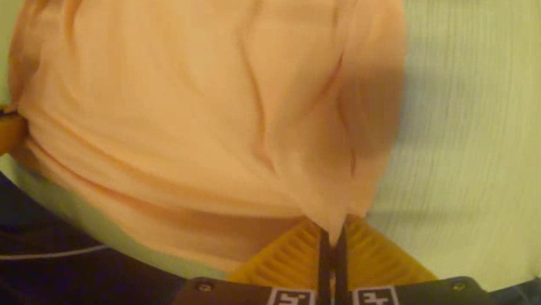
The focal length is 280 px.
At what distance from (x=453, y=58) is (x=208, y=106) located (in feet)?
0.404

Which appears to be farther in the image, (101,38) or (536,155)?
(101,38)

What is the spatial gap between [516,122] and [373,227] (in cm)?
10.0

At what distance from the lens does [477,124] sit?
0.107 metres

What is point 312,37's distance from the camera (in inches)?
4.37

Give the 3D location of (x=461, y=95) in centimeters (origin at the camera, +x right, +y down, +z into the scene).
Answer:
(9.0, -2.8, 10.6)

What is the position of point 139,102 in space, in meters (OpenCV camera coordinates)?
(-0.077, -0.028, 0.146)

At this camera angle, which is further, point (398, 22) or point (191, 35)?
point (191, 35)

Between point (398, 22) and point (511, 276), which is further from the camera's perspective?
point (511, 276)

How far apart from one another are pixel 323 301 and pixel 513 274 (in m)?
0.166

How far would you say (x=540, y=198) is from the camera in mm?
106

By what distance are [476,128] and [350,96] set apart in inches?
2.67

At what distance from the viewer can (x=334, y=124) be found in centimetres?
12.0

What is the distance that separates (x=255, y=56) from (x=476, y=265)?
0.191 m

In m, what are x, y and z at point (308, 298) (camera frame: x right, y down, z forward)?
(0.008, 0.052, 0.074)

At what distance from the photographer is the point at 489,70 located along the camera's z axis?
0.099 meters

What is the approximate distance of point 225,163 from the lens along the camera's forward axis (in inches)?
5.51

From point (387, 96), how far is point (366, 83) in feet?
0.041

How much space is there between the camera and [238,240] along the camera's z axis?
0.158 meters

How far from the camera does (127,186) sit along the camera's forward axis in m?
0.172

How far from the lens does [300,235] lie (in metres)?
0.129
